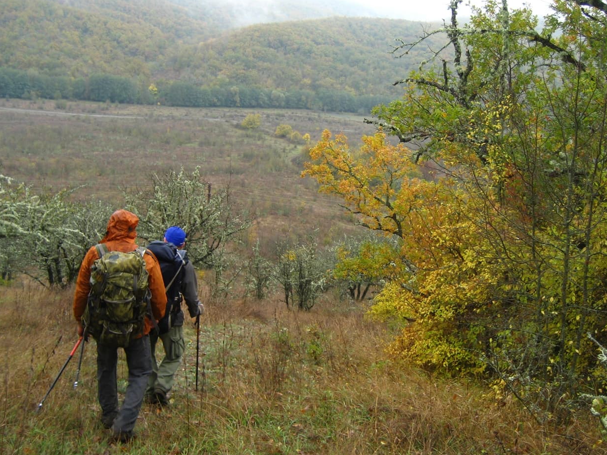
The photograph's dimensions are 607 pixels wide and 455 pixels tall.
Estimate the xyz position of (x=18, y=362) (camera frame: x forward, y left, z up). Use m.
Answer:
(4.99, 2.94, -1.39)

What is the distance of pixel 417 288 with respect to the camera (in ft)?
22.1

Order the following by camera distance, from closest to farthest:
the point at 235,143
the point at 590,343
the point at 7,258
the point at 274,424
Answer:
the point at 274,424 < the point at 590,343 < the point at 7,258 < the point at 235,143

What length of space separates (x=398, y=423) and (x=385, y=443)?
0.23 metres

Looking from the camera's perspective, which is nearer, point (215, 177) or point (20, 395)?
point (20, 395)

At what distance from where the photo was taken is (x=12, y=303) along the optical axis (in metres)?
8.57

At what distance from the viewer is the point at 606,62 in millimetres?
5597

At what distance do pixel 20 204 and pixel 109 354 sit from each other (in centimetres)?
669

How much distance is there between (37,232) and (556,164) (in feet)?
27.5

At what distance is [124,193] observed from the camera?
11335 millimetres

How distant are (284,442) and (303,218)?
4233 cm

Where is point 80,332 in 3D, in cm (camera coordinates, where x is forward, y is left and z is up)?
(376, 174, -82)

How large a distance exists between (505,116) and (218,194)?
8.44m

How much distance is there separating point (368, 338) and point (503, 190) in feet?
13.1

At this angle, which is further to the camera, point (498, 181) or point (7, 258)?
point (7, 258)

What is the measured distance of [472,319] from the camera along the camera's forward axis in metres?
5.85

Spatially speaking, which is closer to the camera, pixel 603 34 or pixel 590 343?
pixel 590 343

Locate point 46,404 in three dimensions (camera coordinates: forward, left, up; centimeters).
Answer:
(387, 206, -142)

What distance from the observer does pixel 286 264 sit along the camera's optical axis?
17644 millimetres

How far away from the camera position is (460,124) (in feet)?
22.9

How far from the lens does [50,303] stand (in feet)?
28.2

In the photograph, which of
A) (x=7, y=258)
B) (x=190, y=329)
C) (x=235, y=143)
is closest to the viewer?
(x=190, y=329)

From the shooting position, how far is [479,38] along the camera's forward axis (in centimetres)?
771
